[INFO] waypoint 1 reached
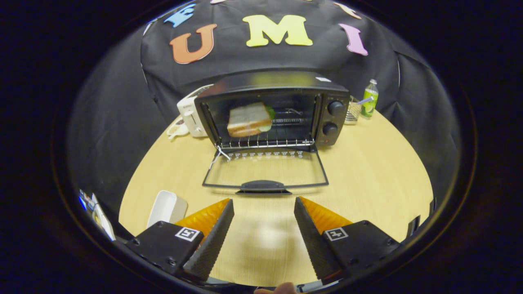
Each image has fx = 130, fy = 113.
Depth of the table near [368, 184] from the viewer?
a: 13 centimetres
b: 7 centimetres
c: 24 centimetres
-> c
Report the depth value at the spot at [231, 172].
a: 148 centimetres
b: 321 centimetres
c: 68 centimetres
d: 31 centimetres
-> d
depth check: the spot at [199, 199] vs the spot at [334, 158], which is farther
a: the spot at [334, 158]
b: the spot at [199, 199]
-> a
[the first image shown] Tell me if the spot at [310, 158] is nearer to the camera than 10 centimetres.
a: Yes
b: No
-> b
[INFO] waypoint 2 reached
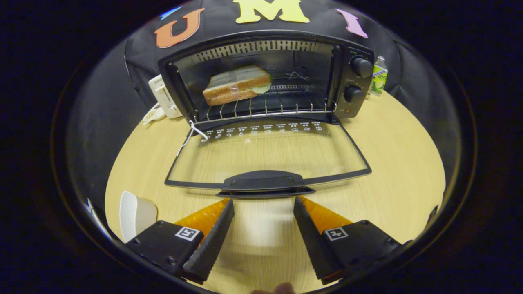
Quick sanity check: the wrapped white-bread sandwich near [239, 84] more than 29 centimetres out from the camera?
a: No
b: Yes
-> a
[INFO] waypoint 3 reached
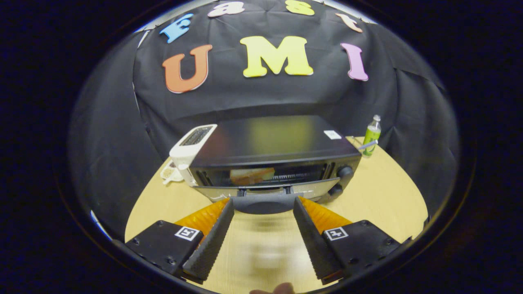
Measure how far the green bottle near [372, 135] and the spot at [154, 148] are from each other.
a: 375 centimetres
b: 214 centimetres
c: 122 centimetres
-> c
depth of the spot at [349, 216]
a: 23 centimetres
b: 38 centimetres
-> a
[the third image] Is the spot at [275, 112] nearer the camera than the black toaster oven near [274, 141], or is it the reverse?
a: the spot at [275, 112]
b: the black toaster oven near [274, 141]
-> b
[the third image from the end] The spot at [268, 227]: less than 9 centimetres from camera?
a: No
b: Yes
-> a
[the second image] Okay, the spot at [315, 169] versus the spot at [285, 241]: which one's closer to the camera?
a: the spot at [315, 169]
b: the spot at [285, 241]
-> b
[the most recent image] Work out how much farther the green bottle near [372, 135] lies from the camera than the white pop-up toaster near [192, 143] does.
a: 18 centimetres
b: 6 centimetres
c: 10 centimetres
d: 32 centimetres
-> b
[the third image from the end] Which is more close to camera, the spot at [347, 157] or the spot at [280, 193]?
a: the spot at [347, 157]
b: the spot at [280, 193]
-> b
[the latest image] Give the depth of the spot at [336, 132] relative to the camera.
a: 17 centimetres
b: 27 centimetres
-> b
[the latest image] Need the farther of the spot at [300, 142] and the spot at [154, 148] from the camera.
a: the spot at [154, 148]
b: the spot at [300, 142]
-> a
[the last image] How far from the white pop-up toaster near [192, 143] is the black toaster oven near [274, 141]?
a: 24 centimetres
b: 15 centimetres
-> a
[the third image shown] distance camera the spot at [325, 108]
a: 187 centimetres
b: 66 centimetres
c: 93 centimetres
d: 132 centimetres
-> b
